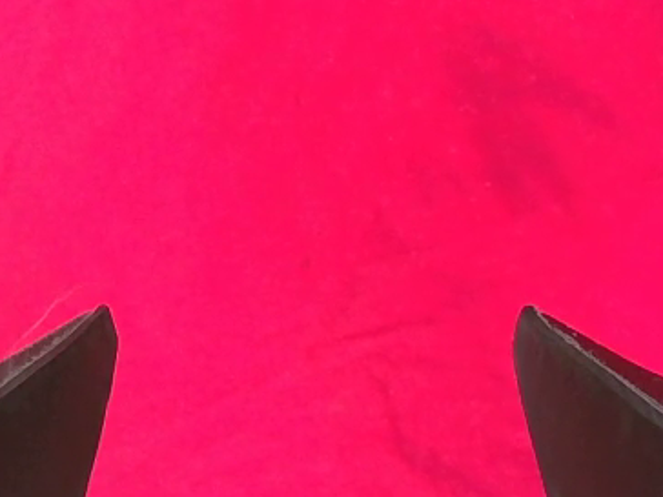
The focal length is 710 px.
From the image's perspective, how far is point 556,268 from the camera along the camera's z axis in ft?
0.917

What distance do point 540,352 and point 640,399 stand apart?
0.038 m

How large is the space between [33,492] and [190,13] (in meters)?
0.255

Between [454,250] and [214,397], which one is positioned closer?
[454,250]

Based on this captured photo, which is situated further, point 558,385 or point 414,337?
point 414,337

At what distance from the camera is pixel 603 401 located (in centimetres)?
10.4

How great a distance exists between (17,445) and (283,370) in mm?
218

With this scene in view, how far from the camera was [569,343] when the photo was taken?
121 millimetres

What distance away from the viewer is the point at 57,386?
0.117 metres

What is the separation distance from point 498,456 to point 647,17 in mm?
180

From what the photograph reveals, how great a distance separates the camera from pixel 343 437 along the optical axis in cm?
31.2

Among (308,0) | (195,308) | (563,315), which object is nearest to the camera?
(563,315)

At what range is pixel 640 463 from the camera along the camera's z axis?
0.092 meters

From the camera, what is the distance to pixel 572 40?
0.888ft

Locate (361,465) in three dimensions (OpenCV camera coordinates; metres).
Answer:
(0.013, 0.094, 0.310)

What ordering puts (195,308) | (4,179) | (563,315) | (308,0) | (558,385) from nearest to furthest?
(558,385)
(563,315)
(308,0)
(195,308)
(4,179)

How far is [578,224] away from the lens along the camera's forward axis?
0.275 m

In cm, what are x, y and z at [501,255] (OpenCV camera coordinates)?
(6.8, 0.3, 28.5)

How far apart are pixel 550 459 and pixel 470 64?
191mm

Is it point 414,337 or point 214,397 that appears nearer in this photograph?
point 414,337

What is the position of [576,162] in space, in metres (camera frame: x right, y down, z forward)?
(0.094, -0.033, 0.274)

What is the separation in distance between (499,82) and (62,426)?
218mm

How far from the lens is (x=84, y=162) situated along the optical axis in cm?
34.1
